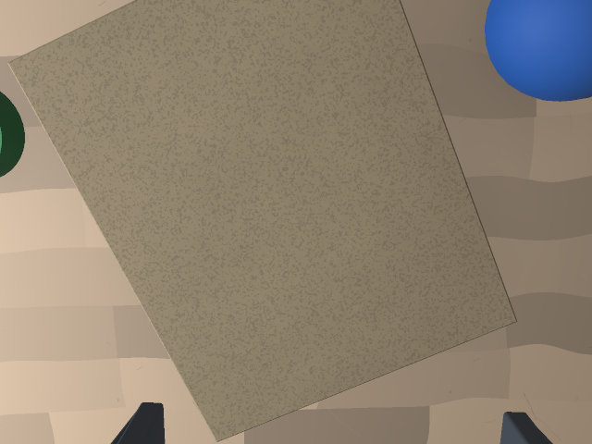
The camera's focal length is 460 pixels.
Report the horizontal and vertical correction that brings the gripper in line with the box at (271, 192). Left 22mm / up 61mm.
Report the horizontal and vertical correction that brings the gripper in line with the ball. Right 82mm / up 118mm.
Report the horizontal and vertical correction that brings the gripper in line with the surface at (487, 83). Right 83mm / up 110mm.
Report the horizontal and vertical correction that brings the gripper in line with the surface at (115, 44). Left 82mm / up 120mm.
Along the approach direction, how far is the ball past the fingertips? 65mm.
